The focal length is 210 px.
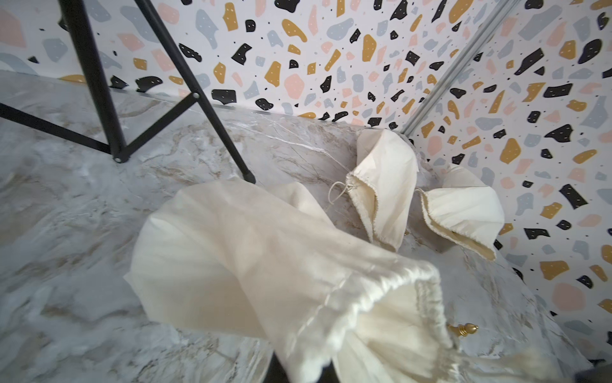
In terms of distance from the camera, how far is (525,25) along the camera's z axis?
54.4cm

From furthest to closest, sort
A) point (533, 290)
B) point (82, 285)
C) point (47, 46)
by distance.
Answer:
point (533, 290) → point (47, 46) → point (82, 285)

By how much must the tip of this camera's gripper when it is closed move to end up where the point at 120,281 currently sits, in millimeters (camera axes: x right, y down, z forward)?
(-202, 35, 142)

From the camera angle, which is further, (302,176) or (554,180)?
(554,180)

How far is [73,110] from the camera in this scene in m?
0.336

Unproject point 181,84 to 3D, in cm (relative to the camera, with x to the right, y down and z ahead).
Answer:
(-25.7, -22.8, 45.4)

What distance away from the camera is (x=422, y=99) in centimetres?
73.5

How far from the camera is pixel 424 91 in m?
0.711

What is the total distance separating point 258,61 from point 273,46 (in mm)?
43

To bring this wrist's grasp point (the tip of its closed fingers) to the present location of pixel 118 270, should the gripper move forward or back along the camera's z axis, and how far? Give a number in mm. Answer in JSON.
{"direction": "forward", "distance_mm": 147}

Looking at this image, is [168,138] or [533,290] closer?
[168,138]

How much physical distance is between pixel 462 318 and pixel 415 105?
0.630 metres

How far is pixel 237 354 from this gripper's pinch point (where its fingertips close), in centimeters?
19.7

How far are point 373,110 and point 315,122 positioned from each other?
0.756 feet

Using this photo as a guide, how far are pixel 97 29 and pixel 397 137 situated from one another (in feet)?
1.932

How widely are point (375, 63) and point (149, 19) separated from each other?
53.6 centimetres

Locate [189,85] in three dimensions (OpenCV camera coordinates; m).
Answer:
(-0.131, -0.124, 0.249)

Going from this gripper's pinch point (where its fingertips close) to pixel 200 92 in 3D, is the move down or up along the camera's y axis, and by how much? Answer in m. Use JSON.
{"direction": "up", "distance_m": 0.171}

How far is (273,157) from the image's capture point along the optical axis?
0.448 metres

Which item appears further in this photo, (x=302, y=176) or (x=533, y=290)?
(x=533, y=290)

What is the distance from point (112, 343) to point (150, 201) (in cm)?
15.9

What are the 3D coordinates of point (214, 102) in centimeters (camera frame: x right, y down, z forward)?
(-20.6, -21.2, 50.2)

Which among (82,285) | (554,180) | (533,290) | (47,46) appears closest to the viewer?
(82,285)

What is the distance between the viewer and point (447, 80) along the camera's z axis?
0.685 meters

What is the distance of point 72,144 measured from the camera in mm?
303

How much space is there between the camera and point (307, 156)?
1.617 feet

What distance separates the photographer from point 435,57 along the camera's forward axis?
625mm
